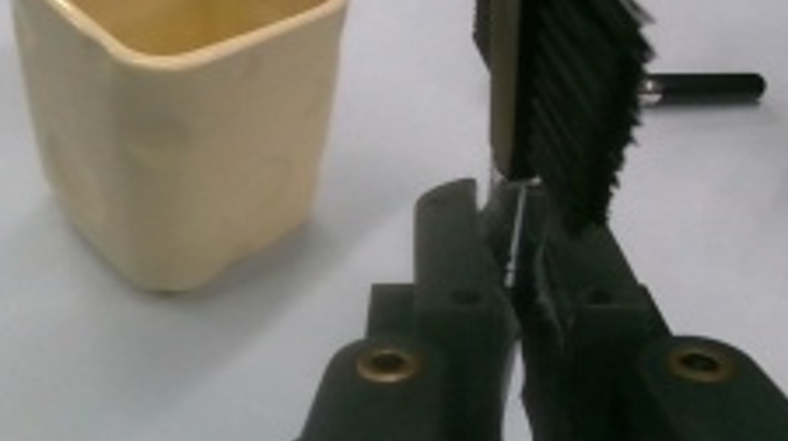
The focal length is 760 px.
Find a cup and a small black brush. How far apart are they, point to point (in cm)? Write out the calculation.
Cup: at (176, 5), depth ≈ 27.9 cm
Small black brush: at (558, 22), depth ≈ 7.4 cm
Difference in the image plane ≈ 11.8 cm
Depth difference = 27.9 - 7.4 = 20.5 cm
Straight-line distance = √(difference in the image plane² + depth difference²) = √(11.8² + 20.5²) = 23.7 cm
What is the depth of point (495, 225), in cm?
9.4
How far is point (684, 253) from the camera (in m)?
0.347
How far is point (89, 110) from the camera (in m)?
0.213
